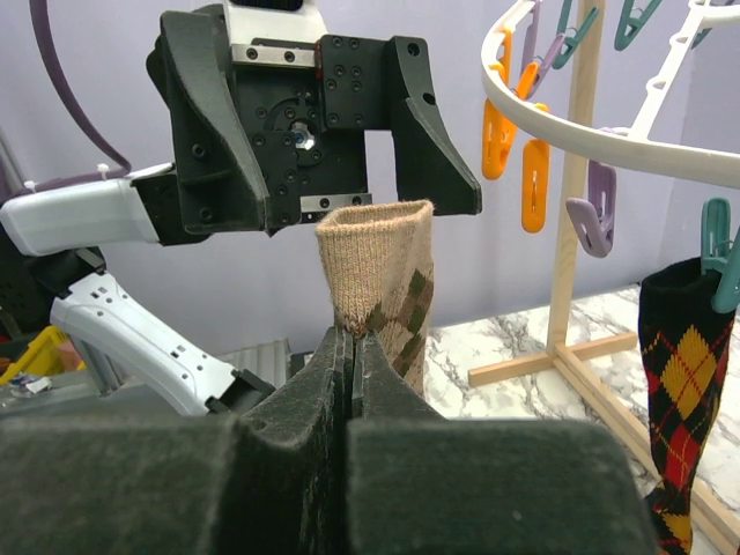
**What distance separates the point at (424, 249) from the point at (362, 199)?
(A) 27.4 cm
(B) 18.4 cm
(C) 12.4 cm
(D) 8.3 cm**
(C)

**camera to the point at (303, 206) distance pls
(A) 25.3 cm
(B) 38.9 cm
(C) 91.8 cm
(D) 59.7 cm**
(A)

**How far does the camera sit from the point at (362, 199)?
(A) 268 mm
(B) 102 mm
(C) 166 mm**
(A)

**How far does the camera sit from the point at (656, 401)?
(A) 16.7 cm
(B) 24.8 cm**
(B)

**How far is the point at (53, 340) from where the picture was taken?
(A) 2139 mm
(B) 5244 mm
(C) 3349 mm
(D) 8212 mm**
(A)

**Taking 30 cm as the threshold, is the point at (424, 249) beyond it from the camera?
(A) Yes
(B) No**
(B)

